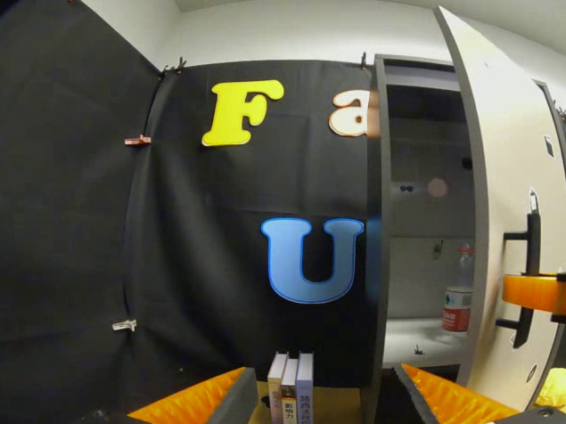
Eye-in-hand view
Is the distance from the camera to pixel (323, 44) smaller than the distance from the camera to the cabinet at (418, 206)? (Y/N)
N
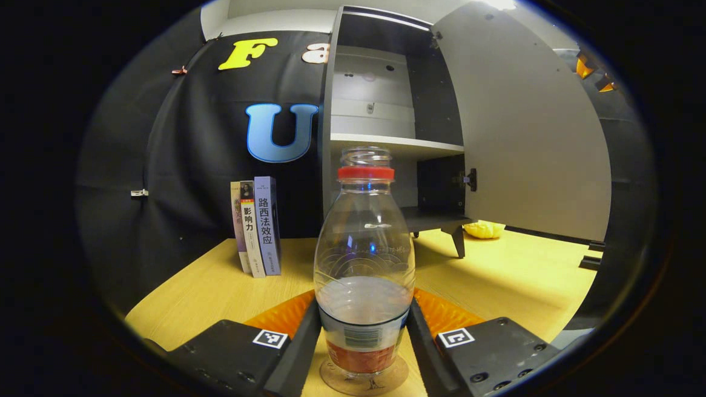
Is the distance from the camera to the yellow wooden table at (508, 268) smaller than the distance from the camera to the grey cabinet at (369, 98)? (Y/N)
Y
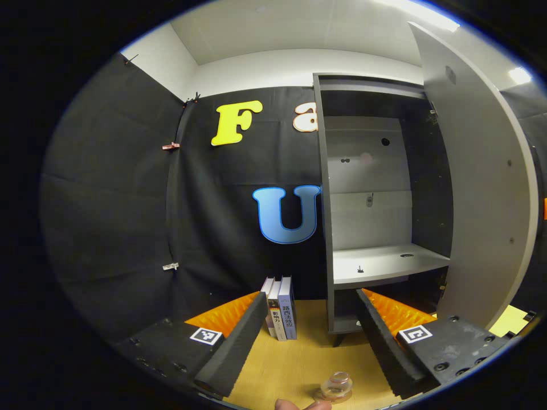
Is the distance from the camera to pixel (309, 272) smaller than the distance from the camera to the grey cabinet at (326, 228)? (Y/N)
N
